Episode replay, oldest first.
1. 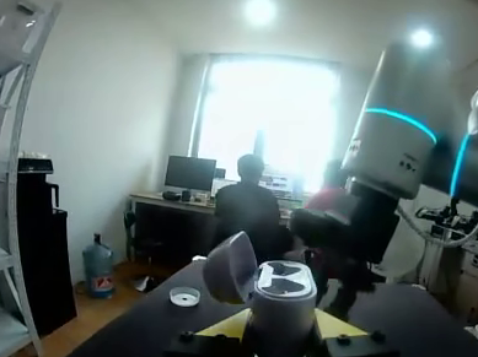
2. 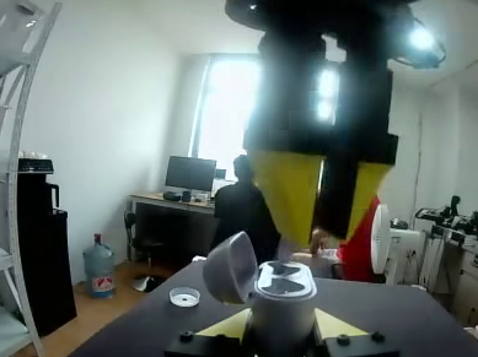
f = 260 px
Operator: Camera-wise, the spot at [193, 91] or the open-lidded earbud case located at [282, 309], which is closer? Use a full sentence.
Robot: Between the open-lidded earbud case located at [282, 309] and the spot at [193, 91], the nearer to the camera turns out to be the open-lidded earbud case located at [282, 309].
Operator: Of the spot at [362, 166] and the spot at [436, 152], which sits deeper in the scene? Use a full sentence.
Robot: When the spot at [362, 166] and the spot at [436, 152] are compared by camera distance, the farther is the spot at [436, 152].
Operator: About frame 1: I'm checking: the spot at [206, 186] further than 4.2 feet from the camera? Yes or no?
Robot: Yes.
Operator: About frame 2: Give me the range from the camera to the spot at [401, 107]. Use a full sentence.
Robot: The spot at [401, 107] is at a depth of 8.2 feet.
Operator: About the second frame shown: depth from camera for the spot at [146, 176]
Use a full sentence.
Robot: The spot at [146, 176] sits 8.6 feet from the camera.
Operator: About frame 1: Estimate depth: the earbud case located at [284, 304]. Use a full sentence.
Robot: The earbud case located at [284, 304] has a depth from the camera of 0.3 feet.
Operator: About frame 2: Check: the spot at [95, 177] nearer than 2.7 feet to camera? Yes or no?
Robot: No.
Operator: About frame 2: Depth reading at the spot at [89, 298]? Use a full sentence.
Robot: The estimated depth of the spot at [89, 298] from the camera is 5.2 feet.
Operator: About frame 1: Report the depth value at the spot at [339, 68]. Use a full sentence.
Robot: The z-distance from the camera to the spot at [339, 68] is 8.6 feet.
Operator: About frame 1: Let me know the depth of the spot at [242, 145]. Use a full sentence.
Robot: Measured from the camera, the spot at [242, 145] is 9.3 feet away.
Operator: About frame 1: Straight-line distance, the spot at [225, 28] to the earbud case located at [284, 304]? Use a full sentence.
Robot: A straight line from the spot at [225, 28] to the earbud case located at [284, 304] would be 9.1 feet long.
